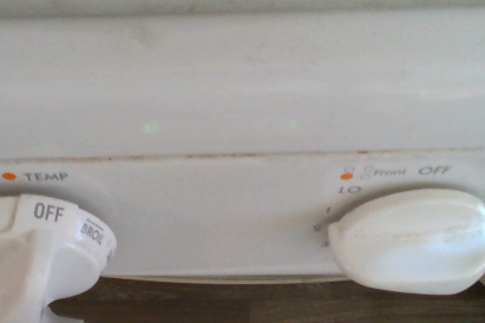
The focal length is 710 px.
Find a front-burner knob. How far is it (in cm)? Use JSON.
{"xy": [413, 239], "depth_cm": 22.7}
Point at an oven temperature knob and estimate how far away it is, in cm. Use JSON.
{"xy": [25, 248], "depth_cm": 21.4}
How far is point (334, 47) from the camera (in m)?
0.19
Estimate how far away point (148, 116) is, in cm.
19.5
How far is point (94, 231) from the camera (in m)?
0.23
